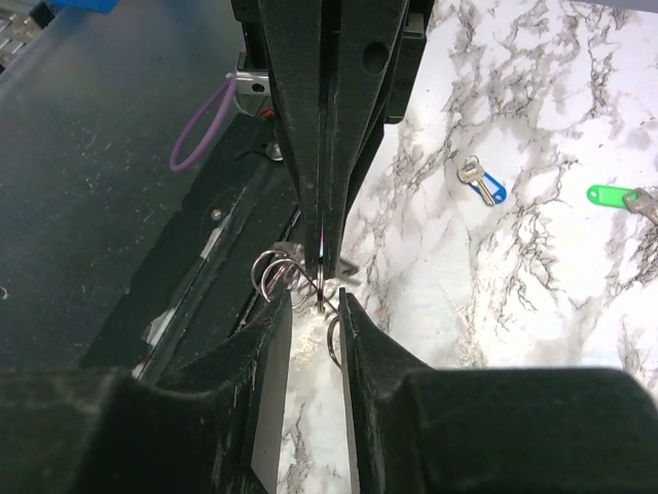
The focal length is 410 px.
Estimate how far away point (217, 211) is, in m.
0.431
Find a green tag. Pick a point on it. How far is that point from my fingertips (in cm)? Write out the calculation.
Where the fingertips would meet: pixel (315, 302), depth ≈ 14.9 cm
Green tag: pixel (609, 196), depth ≈ 38.7 cm
Ahead = object depth - fingertip depth = 38.7 - 14.9 = 23.8 cm
Right of the fingertips ≈ 27.5 cm
Down from the fingertips ≈ -7.1 cm
Total distance = √(ahead² + right² + down²) = √(23.8² + 27.5² + (-7.1)²) = 37.1 cm
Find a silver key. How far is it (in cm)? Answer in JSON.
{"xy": [471, 174], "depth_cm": 41.5}
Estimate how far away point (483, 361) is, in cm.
34.1
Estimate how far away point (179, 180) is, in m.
0.458
